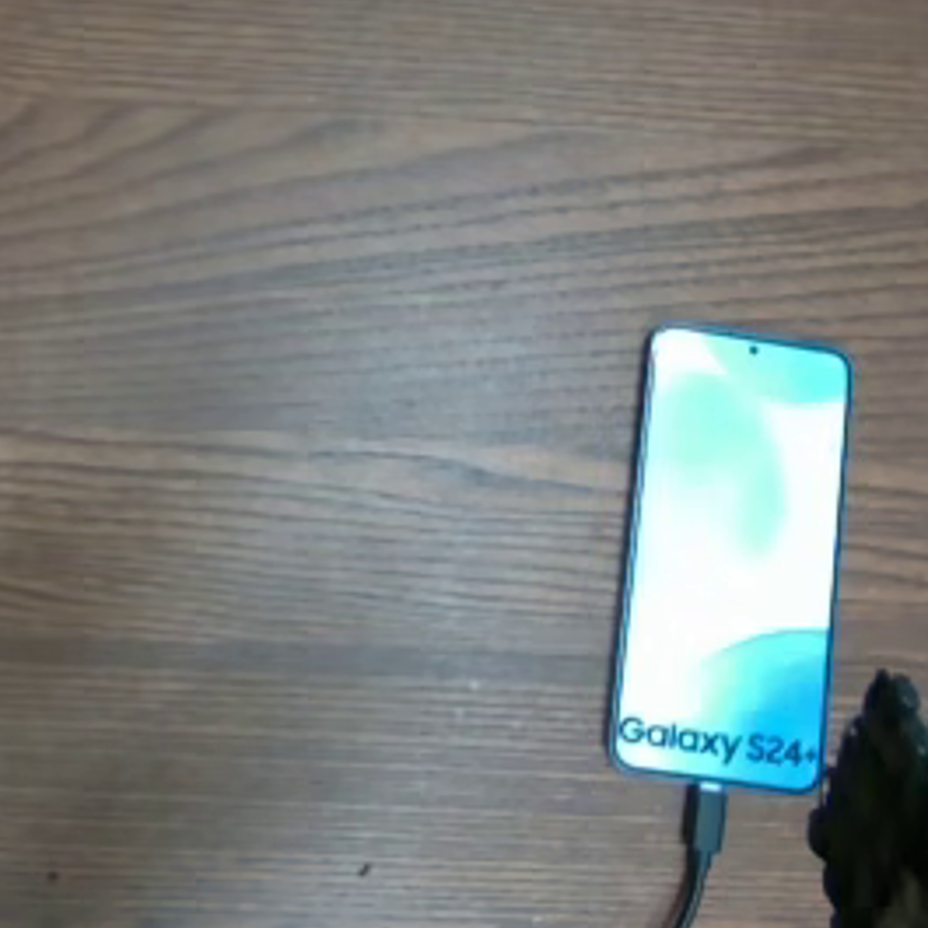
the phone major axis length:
15.5 cm
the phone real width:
7.5 cm
